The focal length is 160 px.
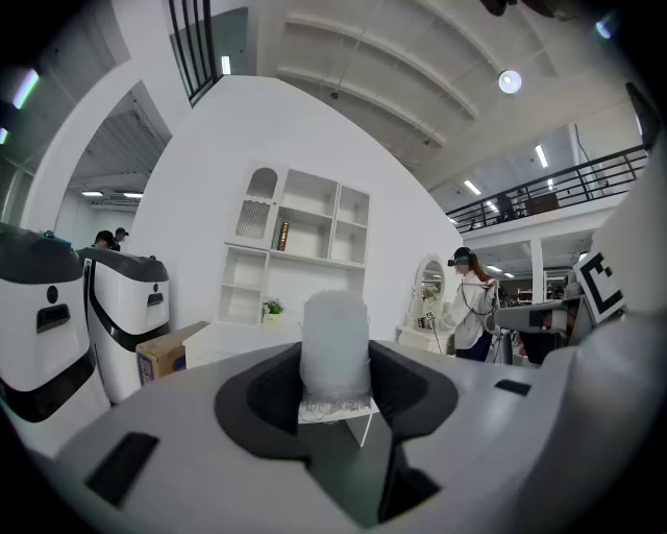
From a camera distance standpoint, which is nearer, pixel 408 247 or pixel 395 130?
pixel 408 247

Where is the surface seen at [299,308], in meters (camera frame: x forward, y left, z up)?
(1.241, 0.281, -0.327)

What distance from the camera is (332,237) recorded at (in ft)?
3.653

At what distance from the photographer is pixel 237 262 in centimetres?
109.9

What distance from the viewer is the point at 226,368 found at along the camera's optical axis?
0.066 metres

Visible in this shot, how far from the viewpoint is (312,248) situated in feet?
4.277

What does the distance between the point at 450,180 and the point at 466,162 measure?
810 mm

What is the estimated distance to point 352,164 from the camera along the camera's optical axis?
1.489 m

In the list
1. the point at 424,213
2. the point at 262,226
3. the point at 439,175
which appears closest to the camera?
the point at 262,226

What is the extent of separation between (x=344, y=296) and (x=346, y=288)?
1295 millimetres

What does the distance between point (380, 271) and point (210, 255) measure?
149.6 centimetres

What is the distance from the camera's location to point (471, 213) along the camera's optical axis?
3.803 meters

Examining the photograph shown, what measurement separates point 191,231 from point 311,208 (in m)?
1.006

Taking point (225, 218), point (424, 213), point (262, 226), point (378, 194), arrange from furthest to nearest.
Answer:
point (424, 213) > point (378, 194) > point (225, 218) > point (262, 226)

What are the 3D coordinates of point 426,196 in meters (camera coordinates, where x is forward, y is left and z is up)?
(1.894, -1.280, 0.990)

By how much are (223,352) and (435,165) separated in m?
6.848

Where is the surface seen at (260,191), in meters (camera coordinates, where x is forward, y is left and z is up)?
(0.981, 0.519, 0.537)

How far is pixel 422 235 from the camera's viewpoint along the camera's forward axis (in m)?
1.775

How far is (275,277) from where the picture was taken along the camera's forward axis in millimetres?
1197

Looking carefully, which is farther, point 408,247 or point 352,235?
point 408,247

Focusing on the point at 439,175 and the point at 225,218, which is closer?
the point at 225,218

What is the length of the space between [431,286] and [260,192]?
1902 mm

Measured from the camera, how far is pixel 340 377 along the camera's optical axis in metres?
0.091
